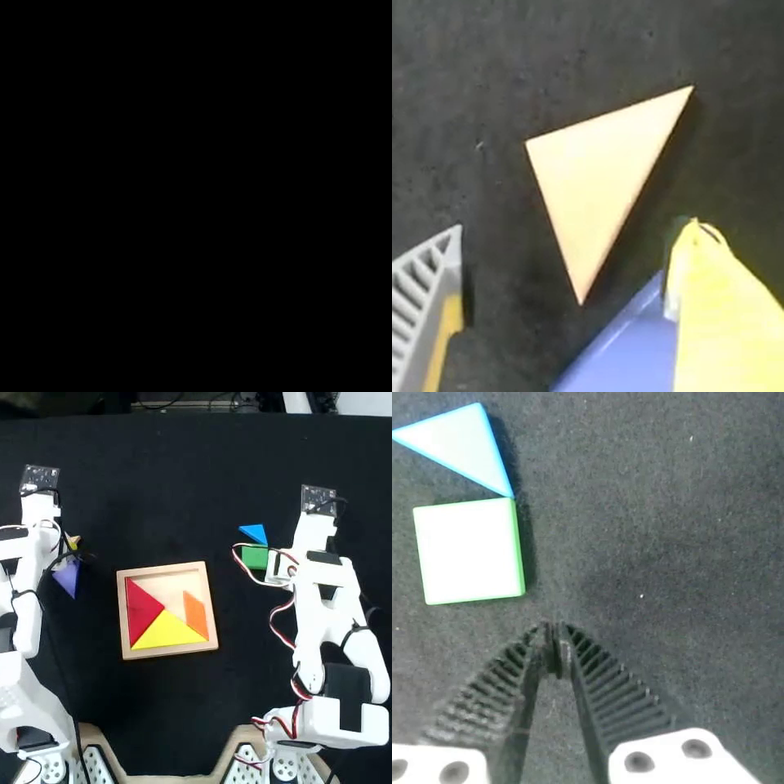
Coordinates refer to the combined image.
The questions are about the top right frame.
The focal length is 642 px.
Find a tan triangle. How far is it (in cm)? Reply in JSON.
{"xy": [610, 163], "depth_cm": 12.5}
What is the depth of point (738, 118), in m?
0.126
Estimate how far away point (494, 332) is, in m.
0.134
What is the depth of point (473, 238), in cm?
13.4
